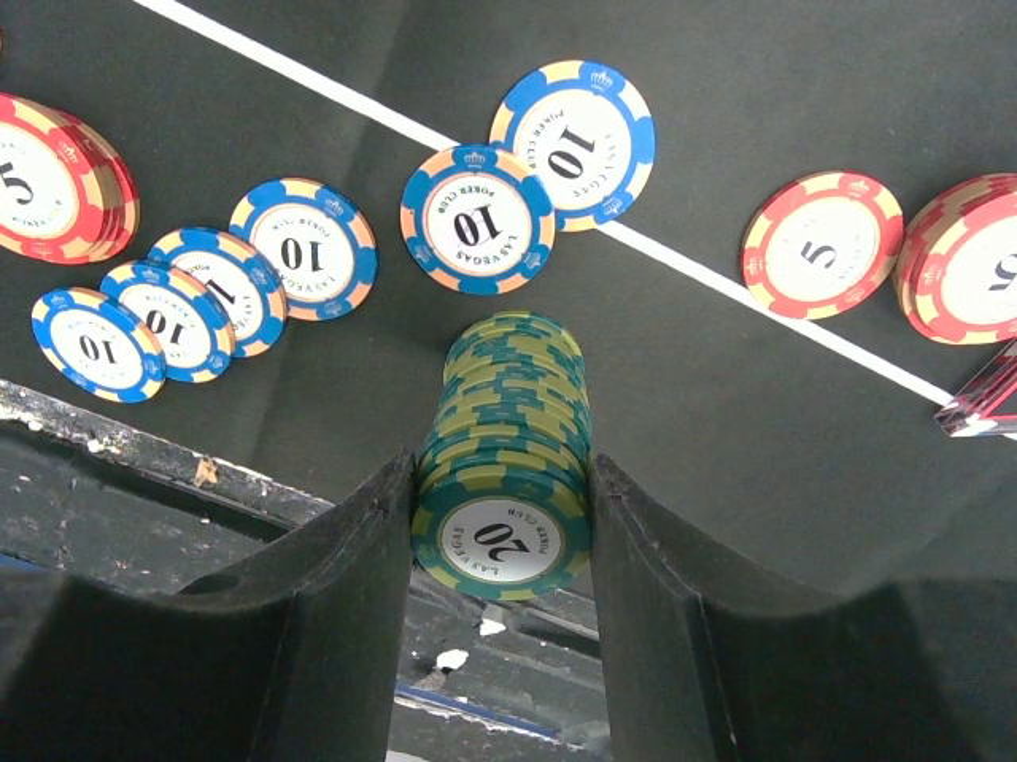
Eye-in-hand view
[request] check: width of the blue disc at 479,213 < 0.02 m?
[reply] No.
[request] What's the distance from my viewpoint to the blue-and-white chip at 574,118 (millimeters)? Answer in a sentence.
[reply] The blue-and-white chip at 574,118 sits 146 mm from the camera.
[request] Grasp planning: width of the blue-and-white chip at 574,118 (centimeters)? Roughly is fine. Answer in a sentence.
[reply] The blue-and-white chip at 574,118 measures 3 cm across.
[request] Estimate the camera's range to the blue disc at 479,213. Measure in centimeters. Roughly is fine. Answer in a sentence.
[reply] The distance between the lens and the blue disc at 479,213 is 16 cm.
